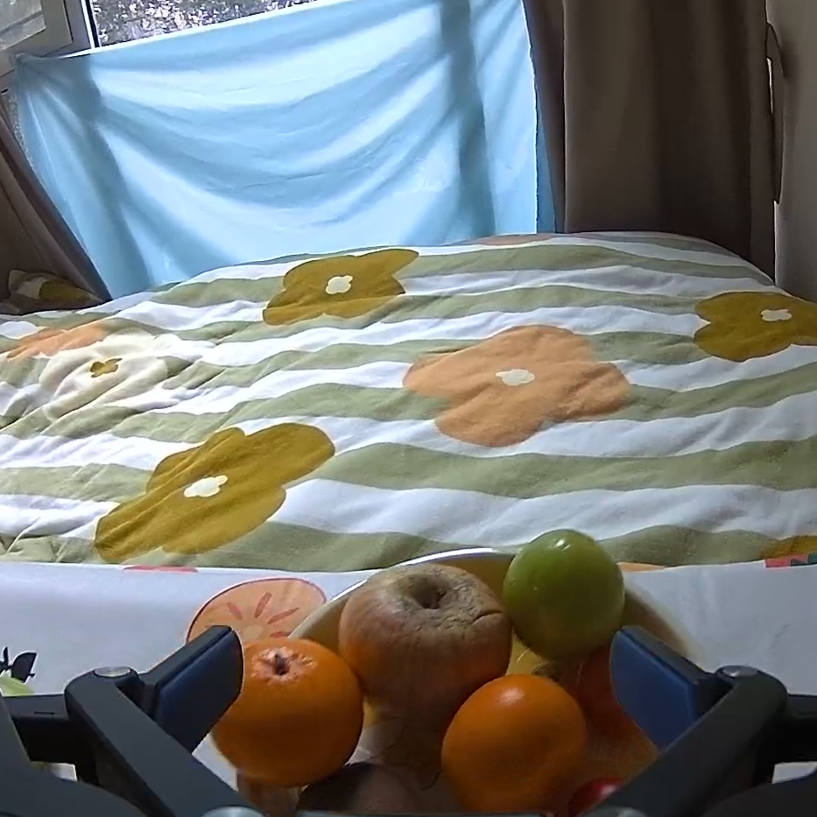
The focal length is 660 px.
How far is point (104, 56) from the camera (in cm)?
121.1
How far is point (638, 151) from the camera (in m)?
1.182
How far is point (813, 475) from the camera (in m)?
0.605
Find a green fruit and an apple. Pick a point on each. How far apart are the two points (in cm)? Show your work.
Green fruit: at (566, 592), depth ≈ 25.7 cm
Apple: at (424, 636), depth ≈ 24.3 cm
Difference in the image plane ≈ 5.9 cm
Depth difference = 25.7 - 24.3 = 1.4 cm
Distance = sqrt(difference in the image plane^2 + depth difference^2) = sqrt(5.9^2 + 1.4^2) = 6.1 cm
